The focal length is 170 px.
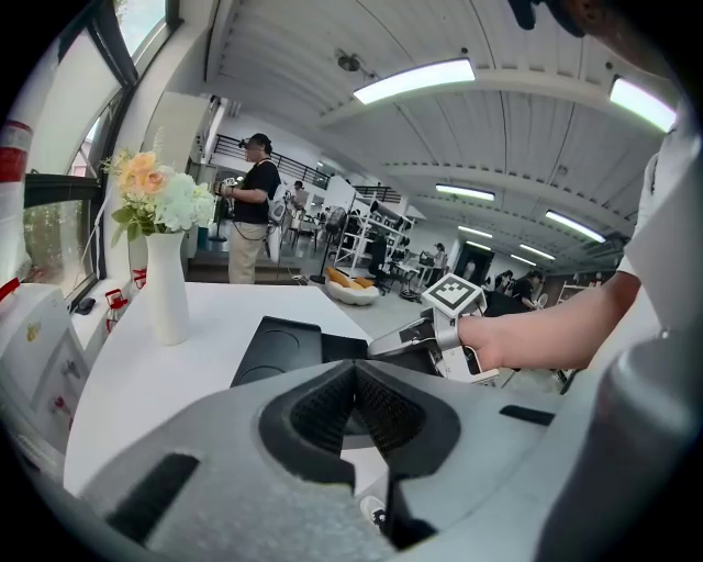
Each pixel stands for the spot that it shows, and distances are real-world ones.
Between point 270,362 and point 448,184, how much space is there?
3.778m

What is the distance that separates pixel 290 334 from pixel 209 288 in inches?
16.89

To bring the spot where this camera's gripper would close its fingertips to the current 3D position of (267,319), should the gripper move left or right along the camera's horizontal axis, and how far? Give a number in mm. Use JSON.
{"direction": "left", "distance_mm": 196}

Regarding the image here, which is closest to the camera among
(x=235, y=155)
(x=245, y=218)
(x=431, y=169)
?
(x=245, y=218)

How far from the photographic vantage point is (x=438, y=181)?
3309 mm

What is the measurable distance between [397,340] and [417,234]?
231.66 inches

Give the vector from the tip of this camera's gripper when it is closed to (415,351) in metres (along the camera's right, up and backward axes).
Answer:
(0.088, -0.053, -0.117)

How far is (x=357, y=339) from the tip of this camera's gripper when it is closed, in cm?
32.0

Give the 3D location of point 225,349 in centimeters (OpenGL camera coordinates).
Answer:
(-28.4, -15.8, -30.9)

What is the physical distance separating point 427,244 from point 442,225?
0.997 meters

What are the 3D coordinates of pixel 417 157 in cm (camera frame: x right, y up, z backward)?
(133.8, 246.5, -274.7)

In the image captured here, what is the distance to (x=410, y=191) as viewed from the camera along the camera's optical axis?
4505mm

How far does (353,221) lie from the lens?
12.296ft

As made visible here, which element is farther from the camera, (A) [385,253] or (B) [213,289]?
(A) [385,253]

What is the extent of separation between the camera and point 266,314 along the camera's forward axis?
489 mm

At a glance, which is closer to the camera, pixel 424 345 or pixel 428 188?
pixel 424 345

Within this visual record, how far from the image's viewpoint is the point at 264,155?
1163 mm

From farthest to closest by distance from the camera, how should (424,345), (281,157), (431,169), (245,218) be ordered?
(281,157)
(431,169)
(245,218)
(424,345)

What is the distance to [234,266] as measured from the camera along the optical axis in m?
1.300

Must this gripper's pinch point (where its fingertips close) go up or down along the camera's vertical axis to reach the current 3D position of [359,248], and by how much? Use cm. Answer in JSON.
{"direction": "up", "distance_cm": 73.2}

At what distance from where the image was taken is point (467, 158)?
209.1 centimetres

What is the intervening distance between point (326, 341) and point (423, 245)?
5.735 m

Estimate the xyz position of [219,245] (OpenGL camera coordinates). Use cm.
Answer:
(-254.9, 67.8, -268.5)

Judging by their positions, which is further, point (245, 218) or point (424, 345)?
point (245, 218)

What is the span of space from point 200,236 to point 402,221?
4443 millimetres

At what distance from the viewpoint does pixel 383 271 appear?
3.770 m

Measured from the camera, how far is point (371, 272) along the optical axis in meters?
3.778
